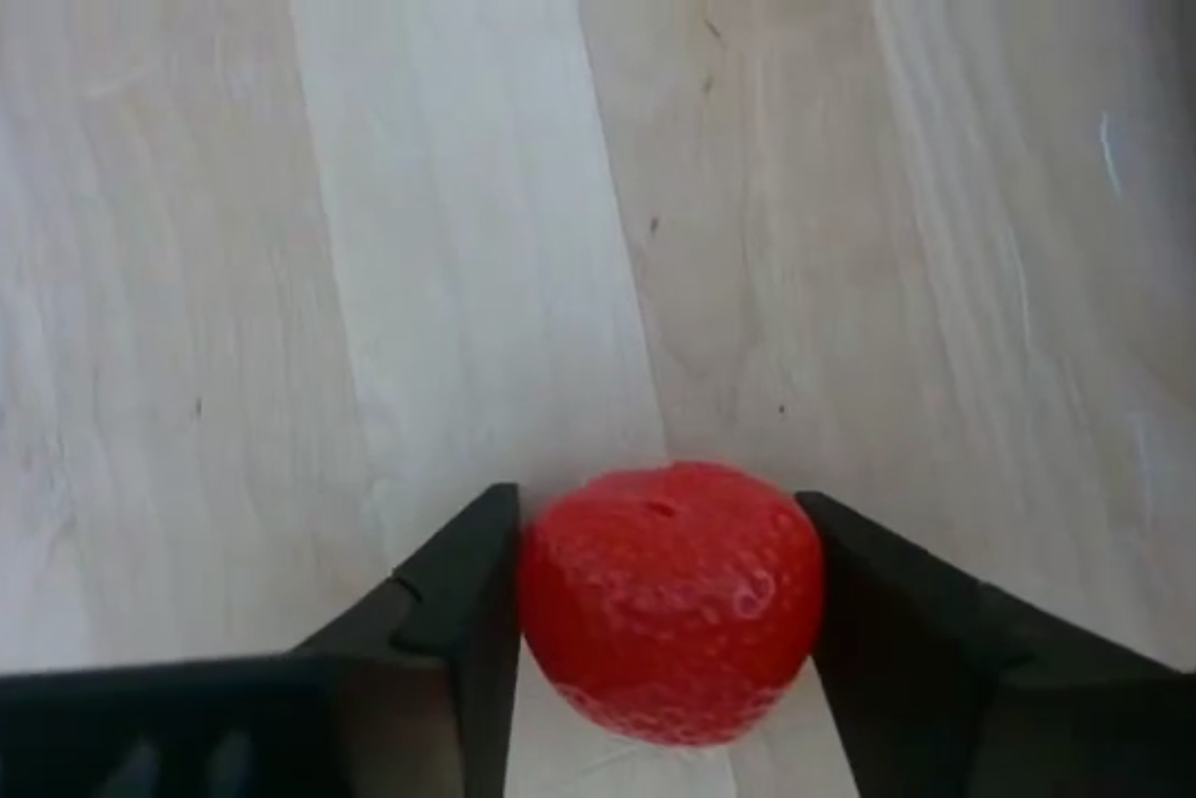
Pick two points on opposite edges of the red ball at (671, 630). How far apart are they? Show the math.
Physical size ≈ 3.1 cm
Opposite edges: (671, 466), (671, 743)
Size in the image = 743 − 466 = 277 px
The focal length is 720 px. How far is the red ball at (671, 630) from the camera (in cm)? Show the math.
Distance from the camera = focal length × physical size / size in the image = 720 × 3.1 / 277 = 8.1 cm
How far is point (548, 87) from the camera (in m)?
0.11
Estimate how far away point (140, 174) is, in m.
0.11
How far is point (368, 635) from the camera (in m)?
0.06
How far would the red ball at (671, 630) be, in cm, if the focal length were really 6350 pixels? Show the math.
Distance from the camera = focal length × physical size / size in the image = 6350 × 3.1 / 277 = 71.1 cm
